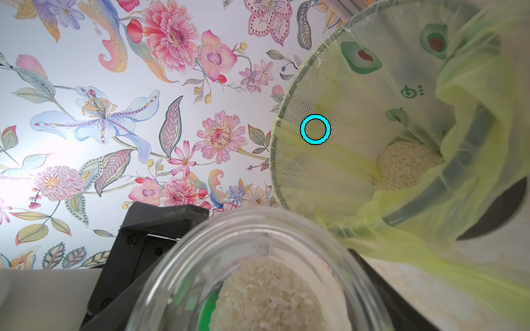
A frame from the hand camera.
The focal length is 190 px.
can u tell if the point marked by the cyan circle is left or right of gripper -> Right.
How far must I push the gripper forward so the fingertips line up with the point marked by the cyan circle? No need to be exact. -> 9 inches.
